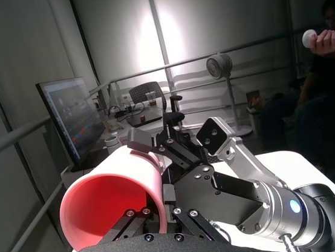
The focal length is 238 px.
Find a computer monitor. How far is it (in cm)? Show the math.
Location: (70, 117)
Edges: (58, 80), (91, 148)
Size in pixels = sqrt((91 - 58)^2 + (148 - 80)^2) = 76 px
Actual size: about 35.7 cm
Depth = focal length * actual size / size in pixels = 238 * 35.7 / 76 = 111.8 cm
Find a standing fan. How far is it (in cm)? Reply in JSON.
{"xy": [220, 63], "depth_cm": 260.6}
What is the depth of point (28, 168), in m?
1.305
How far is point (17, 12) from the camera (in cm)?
162.2
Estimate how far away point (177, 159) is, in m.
0.242
